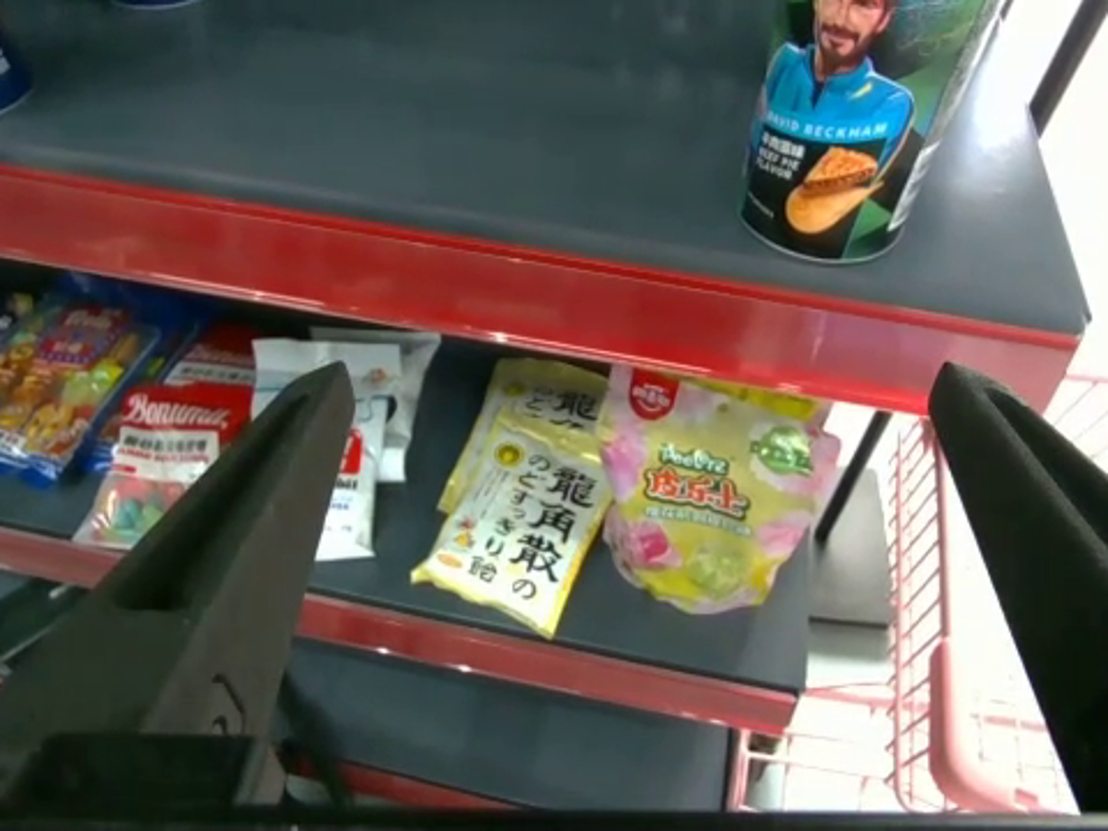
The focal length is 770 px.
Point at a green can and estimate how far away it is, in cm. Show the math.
Pixel: (876, 58)
Edges: (758, 104), (940, 136)
Size in pixels = sqrt((940 - 758)^2 + (136 - 104)^2) = 185 px
Real size: about 6.1 cm
Distance = focal length * real size / size in pixels = 770 * 6.1 / 185 = 25.4 cm
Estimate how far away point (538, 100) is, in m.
0.373
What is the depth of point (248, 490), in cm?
9.3
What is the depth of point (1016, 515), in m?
0.100
